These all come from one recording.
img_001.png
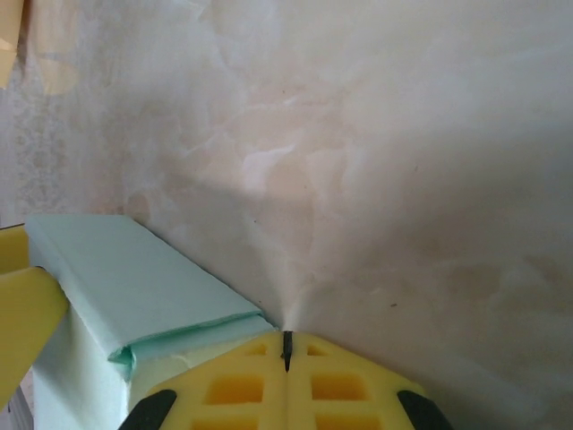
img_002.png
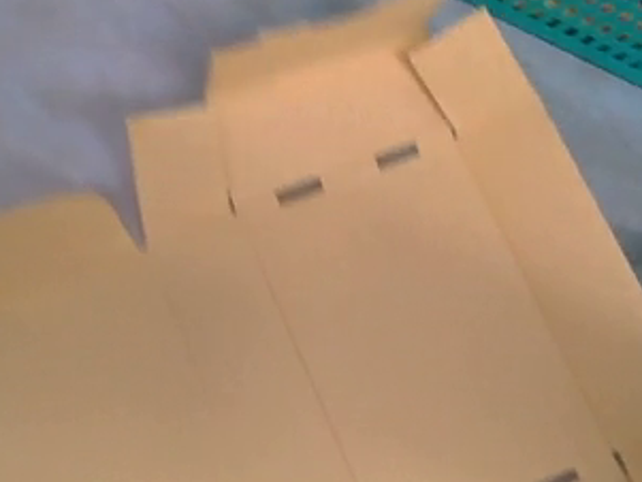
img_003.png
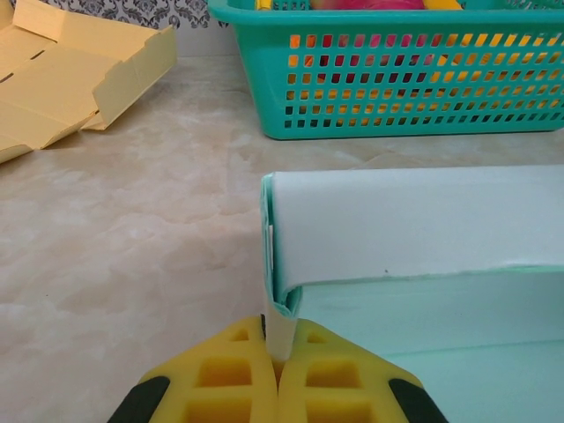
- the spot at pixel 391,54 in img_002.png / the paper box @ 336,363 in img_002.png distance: 13.7cm
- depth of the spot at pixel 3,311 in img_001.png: 8.8cm
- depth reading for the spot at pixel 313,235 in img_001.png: 9.1cm
